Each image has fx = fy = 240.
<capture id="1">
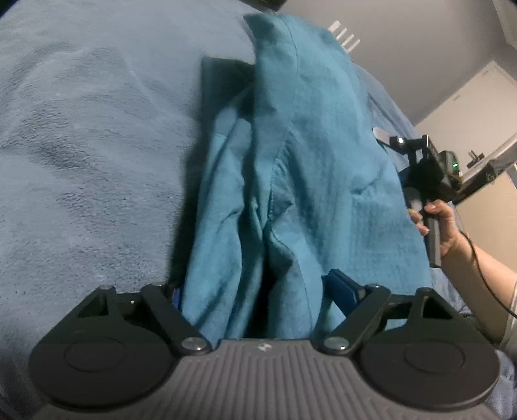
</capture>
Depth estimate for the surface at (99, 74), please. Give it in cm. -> It's roughly 15.1 centimeters from the lens.
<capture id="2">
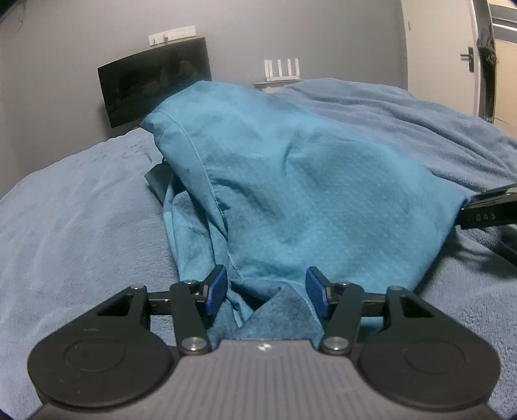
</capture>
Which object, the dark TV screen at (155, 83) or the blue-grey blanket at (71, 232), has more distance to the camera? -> My answer is the dark TV screen.
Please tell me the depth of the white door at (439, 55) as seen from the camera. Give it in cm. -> Around 135.1 centimeters.
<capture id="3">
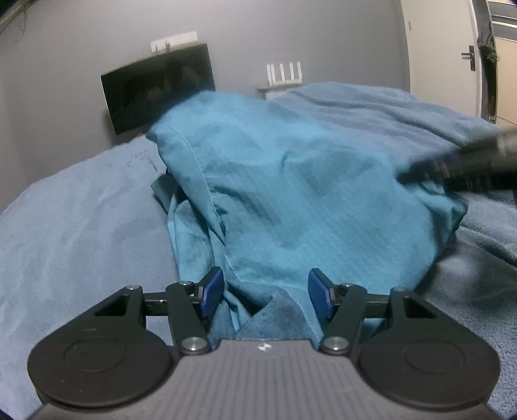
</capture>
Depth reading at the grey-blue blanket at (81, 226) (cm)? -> Estimated at 27.3 centimeters.
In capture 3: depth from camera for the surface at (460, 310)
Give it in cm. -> Depth: 12.2 centimeters.
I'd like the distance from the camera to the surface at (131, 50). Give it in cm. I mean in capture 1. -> 18.5 centimeters from the camera.
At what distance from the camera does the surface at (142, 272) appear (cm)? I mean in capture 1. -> Its depth is about 11.9 centimeters.
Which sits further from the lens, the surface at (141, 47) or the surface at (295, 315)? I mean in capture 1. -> I'd go with the surface at (141, 47).
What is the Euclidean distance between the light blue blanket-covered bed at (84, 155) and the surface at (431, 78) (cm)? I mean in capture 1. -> ~265.5 centimeters
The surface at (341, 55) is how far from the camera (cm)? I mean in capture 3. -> The camera is 158.2 centimeters from the surface at (341, 55).
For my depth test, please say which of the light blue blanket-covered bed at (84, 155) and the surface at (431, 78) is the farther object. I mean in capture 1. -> The surface at (431, 78) is further away.
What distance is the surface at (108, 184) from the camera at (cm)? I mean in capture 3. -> 41.9 centimeters or so.
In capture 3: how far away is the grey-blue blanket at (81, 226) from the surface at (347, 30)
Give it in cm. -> Roughly 221.5 centimeters.
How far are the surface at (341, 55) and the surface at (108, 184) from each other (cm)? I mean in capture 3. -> They're about 197.0 centimeters apart.
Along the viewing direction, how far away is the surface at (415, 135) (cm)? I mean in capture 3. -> About 36.7 centimeters.
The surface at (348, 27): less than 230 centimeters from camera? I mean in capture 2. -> yep
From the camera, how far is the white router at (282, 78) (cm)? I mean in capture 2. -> 154.5 centimeters or so.
